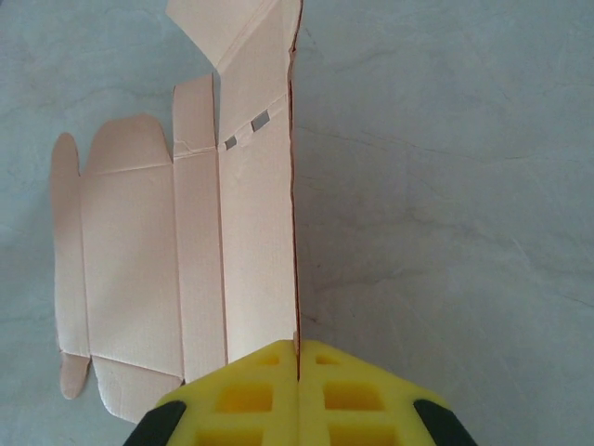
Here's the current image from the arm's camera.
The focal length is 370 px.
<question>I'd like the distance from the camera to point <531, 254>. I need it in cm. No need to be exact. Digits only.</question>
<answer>18</answer>
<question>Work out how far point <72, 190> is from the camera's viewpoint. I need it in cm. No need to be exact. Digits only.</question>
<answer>33</answer>
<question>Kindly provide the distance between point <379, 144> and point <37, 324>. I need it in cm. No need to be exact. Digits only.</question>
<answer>33</answer>
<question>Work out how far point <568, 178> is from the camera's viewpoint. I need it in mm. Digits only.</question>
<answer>175</answer>
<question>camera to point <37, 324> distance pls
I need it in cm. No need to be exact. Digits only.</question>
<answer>32</answer>
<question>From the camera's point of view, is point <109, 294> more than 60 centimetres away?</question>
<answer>no</answer>
